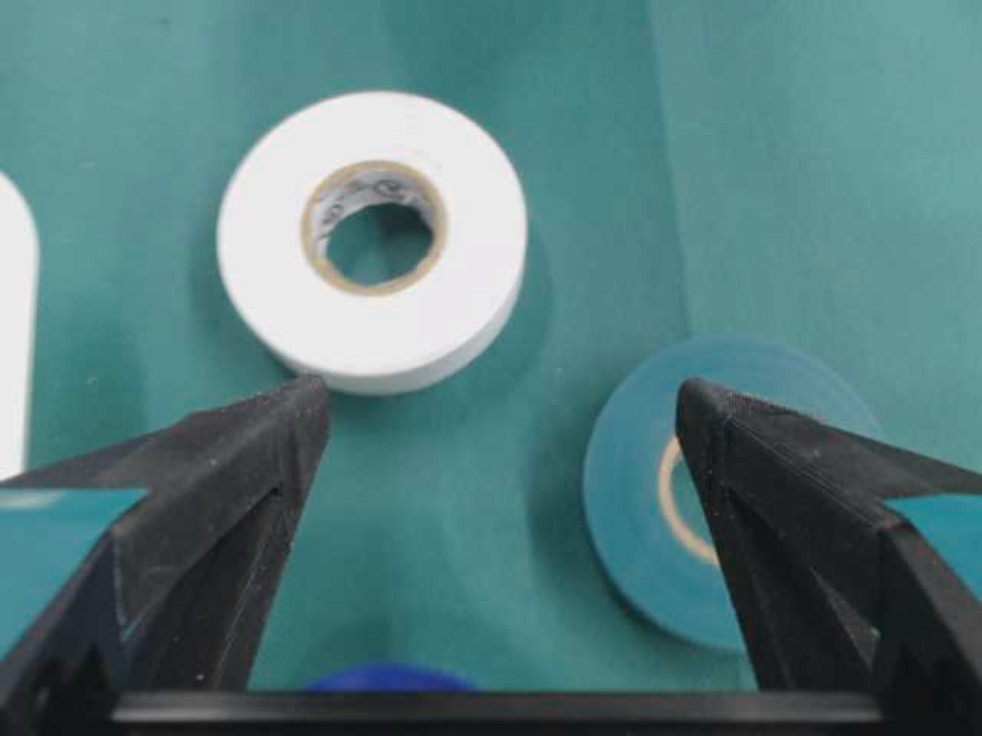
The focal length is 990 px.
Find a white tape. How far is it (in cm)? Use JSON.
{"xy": [353, 152], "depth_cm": 25.0}
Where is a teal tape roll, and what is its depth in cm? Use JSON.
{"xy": [649, 532], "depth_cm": 22.1}
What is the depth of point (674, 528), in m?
0.221
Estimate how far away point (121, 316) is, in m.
0.259
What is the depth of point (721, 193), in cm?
26.8
